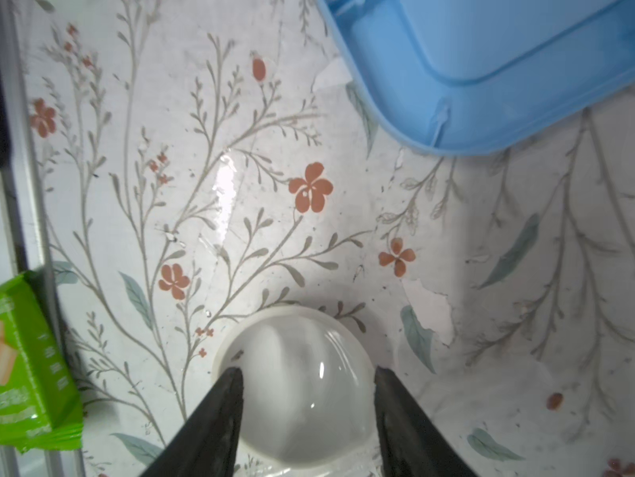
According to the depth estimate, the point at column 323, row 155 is 11.1 centimeters from the camera.
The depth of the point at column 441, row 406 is 12.5 centimeters.
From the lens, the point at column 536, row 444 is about 12.5 centimeters away.
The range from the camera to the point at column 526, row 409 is 12.3 centimeters.
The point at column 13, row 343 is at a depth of 11.9 centimeters.
